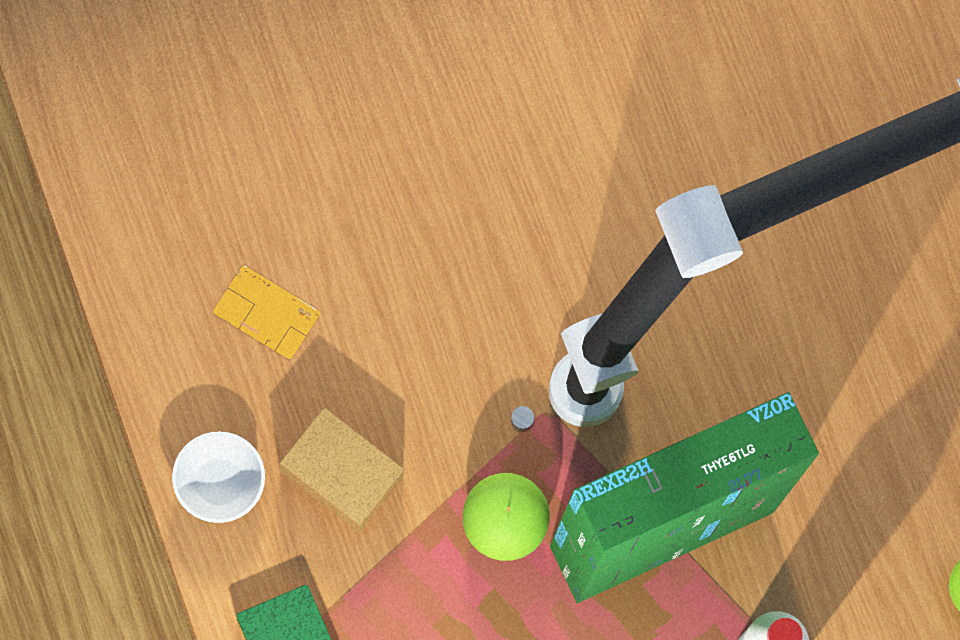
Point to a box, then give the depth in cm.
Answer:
(682, 497), 301.7 cm

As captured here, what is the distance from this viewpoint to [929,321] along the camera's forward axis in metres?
3.38

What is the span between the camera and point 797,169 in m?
2.87

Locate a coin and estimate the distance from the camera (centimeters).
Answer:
[522, 417], 333.8 centimeters

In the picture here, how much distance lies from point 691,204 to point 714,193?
0.079 feet

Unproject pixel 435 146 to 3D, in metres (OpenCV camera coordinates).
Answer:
(-0.042, -0.164, 3.394)

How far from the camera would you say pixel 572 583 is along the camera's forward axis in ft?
10.74

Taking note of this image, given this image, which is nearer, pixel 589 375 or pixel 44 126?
pixel 589 375

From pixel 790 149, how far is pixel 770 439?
46.3cm

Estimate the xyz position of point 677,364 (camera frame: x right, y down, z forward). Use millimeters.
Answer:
(184, 42, 3359)

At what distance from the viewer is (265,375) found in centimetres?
333.9

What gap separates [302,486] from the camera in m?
3.30

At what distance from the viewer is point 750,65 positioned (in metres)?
3.43

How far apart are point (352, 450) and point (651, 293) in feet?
1.49

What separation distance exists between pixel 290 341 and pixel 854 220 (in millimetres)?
544

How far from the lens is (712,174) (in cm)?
340.1

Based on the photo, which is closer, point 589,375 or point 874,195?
point 589,375

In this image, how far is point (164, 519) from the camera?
130.12 inches
